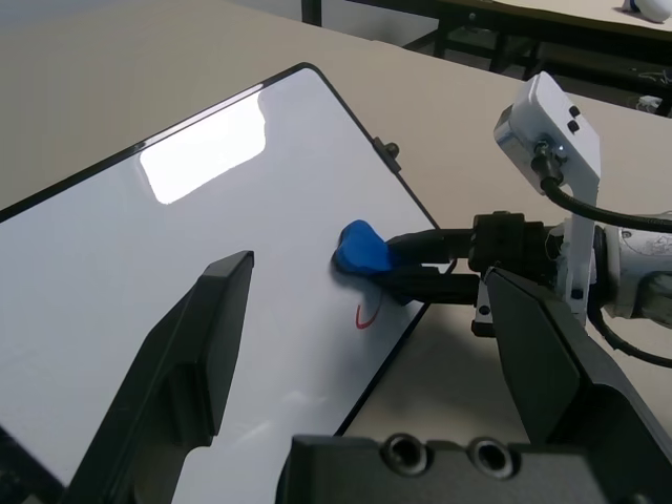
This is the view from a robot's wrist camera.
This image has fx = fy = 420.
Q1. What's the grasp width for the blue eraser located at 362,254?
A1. about 4.1 cm

